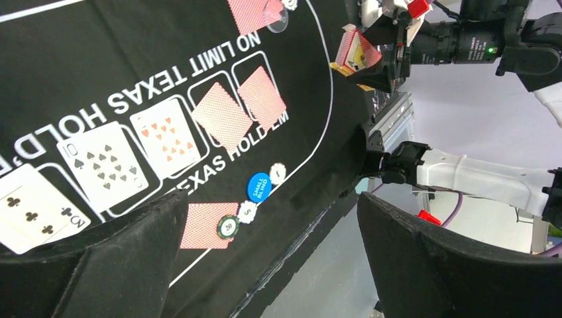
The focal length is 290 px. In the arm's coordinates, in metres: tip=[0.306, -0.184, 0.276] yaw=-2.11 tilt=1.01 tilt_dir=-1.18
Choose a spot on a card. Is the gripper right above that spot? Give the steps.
Card: pixel (96, 152)
Going straight down, the gripper lands at: (123, 155)
Error right in the image ≈ -0.026 m
Error up in the image ≈ 0.005 m
Image right, in the arm's axes = (cos(yaw), sin(yaw)) = (cos(-2.11), sin(-2.11)) = (-0.513, -0.858)
Image up, in the arm's axes = (-sin(yaw), cos(yaw)) = (0.858, -0.513)
Move = error right × image right + error up × image up = -0.026 × (-0.513, -0.858) + 0.005 × (0.858, -0.513) = (0.018, 0.020) m
Target = tip + move = (0.306, -0.184) + (0.018, 0.020) = (0.324, -0.164) m
Length of the move = √(0.018² + 0.020²) = 0.027 m
Lined up (within 0.02 m)? 0.027 ≥ 0.02, so no
